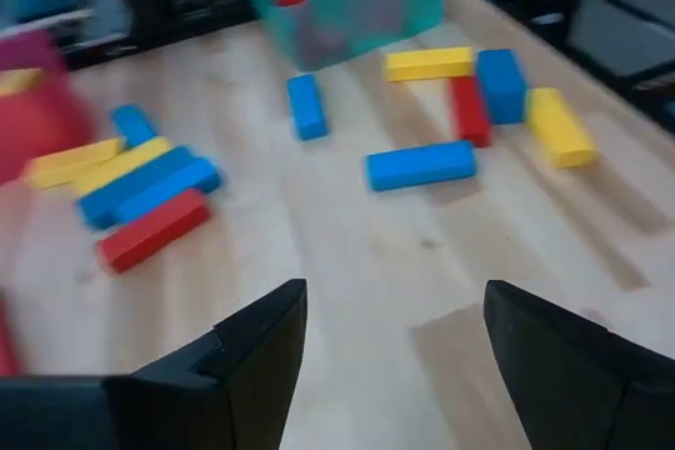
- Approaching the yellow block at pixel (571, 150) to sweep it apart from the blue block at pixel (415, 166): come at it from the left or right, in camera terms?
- Left.
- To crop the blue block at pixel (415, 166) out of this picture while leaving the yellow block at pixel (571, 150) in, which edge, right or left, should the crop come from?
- Left.
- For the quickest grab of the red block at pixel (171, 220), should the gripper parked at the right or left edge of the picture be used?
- Left.
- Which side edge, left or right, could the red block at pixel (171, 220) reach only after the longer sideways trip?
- Right.
